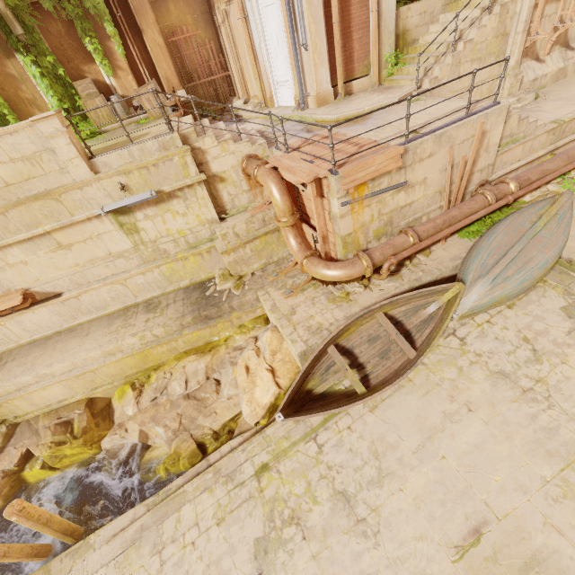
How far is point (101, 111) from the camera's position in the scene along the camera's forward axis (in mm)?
10820

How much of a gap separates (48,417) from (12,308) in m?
3.70

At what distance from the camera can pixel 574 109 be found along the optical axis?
31.4 ft

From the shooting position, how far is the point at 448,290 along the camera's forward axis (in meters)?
7.37

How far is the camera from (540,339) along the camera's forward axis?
21.8 feet

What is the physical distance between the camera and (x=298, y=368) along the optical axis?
8023 mm

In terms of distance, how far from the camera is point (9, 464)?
8625 mm

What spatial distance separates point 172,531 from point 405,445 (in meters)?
5.87

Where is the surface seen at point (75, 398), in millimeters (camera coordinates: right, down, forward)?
(-7010, 3660, 9484)

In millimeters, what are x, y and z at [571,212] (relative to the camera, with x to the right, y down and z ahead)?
(7681, -2026, 7766)

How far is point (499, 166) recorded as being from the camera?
8.85 m

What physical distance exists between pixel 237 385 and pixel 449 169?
8663mm

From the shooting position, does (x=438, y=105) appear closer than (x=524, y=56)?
Yes

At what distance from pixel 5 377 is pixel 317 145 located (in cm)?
1178

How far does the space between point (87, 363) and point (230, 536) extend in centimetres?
655

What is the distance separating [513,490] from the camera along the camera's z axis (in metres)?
5.23

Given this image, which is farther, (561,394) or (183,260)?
(183,260)

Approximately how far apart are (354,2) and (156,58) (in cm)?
748

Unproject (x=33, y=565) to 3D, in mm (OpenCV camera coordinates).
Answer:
(-7373, 8078, 8352)

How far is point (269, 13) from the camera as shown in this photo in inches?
413

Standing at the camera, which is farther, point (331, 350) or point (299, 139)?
point (299, 139)

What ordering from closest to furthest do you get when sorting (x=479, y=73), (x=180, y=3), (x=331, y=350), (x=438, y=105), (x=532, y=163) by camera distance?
(x=331, y=350), (x=438, y=105), (x=532, y=163), (x=479, y=73), (x=180, y=3)

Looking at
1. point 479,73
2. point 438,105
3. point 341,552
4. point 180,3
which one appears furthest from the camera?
point 180,3
